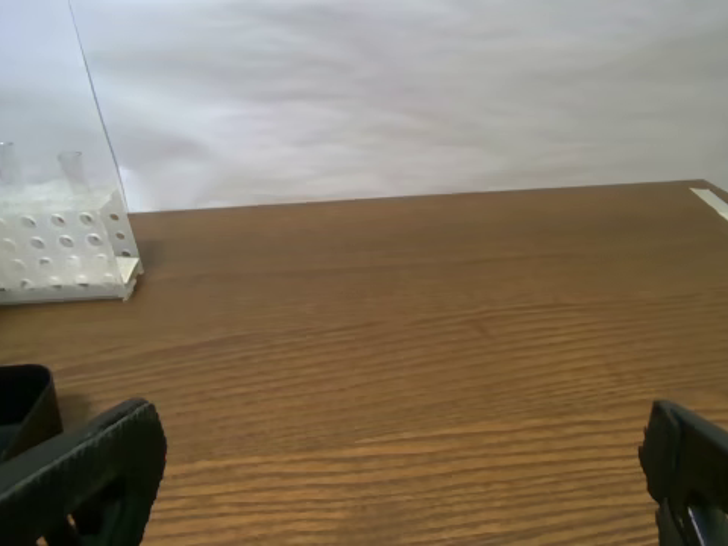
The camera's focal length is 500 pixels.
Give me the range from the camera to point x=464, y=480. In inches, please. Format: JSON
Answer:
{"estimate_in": 11.1}
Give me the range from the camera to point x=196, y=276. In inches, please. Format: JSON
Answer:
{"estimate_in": 19.1}
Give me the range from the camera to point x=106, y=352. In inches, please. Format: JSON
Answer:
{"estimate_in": 15.5}
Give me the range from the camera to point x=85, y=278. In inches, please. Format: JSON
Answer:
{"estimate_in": 17.5}
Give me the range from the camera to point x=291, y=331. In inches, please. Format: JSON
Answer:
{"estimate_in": 16.1}
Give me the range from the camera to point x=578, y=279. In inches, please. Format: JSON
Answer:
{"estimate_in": 18.2}
